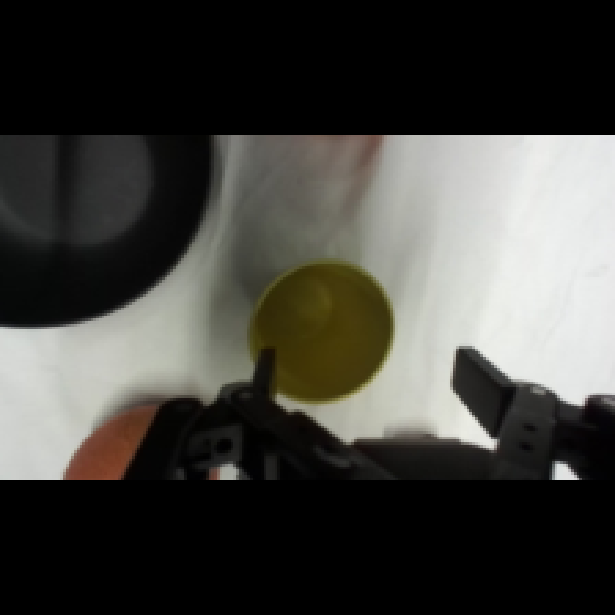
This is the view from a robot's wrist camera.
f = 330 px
farthest of the spot at x=336, y=157 and the white table seen at x=509, y=248: The white table seen at x=509, y=248.
distance camera to the yellow cup seen at x=322, y=330: 0.251 meters.
distance from the black bowl seen at x=89, y=226 to the yellow cup seen at x=322, y=330: 0.170 meters.
the black bowl seen at x=89, y=226 depth: 0.211 meters.
the spot at x=108, y=374 depth (from camera): 0.231 meters.
depth at the spot at x=130, y=155: 0.208 meters.
farther one between the spot at x=586, y=248 and the spot at x=259, y=199: The spot at x=586, y=248.
depth reading for the spot at x=446, y=177: 0.255 meters.
